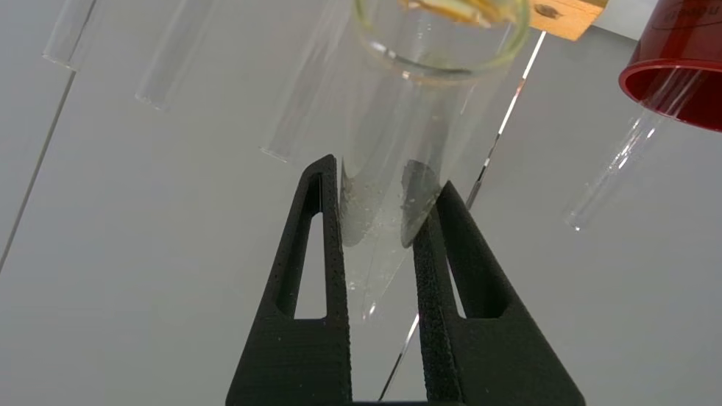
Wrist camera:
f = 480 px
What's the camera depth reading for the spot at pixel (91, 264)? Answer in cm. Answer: 46.7 cm.
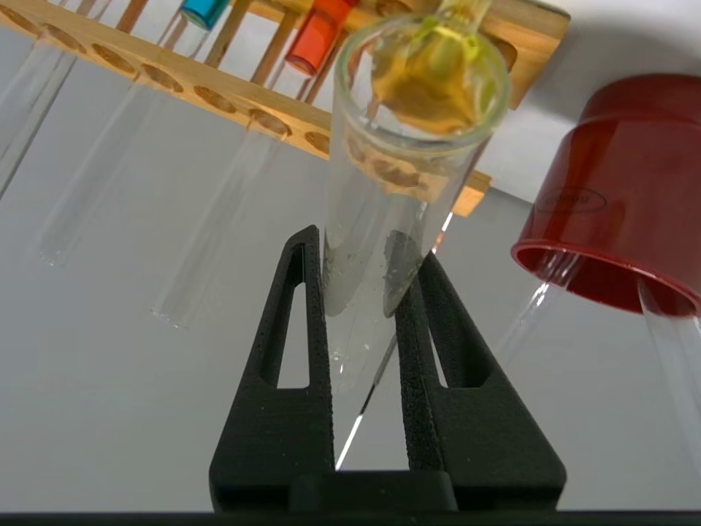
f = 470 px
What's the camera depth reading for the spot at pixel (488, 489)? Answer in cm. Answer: 6.7 cm.
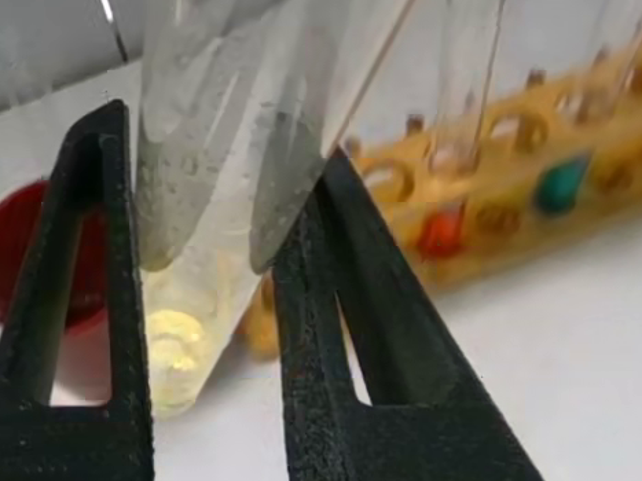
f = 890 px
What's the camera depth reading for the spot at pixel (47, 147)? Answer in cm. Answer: 51.5 cm.
